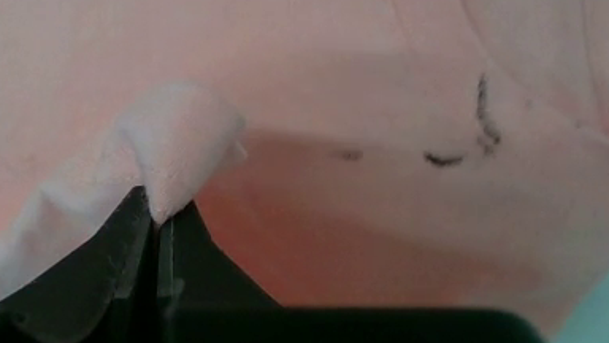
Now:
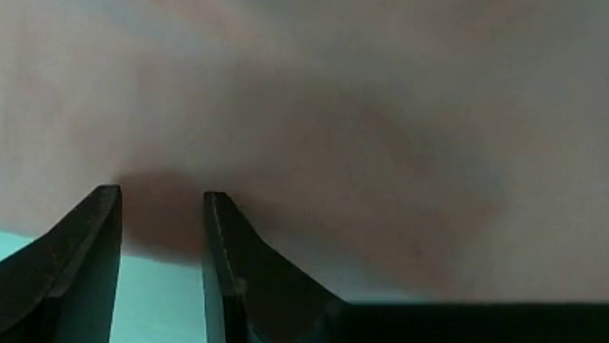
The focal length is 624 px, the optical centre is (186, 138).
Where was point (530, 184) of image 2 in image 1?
[382, 78]
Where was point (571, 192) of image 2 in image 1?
[406, 83]
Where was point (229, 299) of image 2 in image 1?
on the gripper
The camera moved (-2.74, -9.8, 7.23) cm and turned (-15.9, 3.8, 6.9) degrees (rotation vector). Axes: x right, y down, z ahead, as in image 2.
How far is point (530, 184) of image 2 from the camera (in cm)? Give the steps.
Same point in image 1: (382, 78)
Lens distortion: small
With the camera's turn undone = (382, 78) rotated by (15.9, -3.8, -6.9) degrees = (330, -126)
Parallax in y = -126 - 184 = -310 px
Pixels from centre = -126 - 138 = -264 px
Depth = (focal length * move down - pixels from centre * move ahead) / parallax = (624 * (-9.8) - (-264) * 7.23) / (-310) = (-6115.2 - (-1908.72)) / (-310) = -4206.48 / (-310) = 13.6 cm
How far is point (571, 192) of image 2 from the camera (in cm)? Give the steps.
Same point in image 1: (406, 83)
Lens distortion: small
With the camera's turn undone = (406, 83) rotated by (15.9, -3.8, -6.9) degrees = (355, -123)
Parallax in y = -123 - 192 = -315 px
Pixels from centre = -123 - 138 = -261 px
Depth = (focal length * move down - pixels from centre * move ahead) / parallax = (624 * (-9.8) - (-261) * 7.23) / (-315) = (-6115.2 - (-1887.03)) / (-315) = -4228.17 / (-315) = 13.4 cm
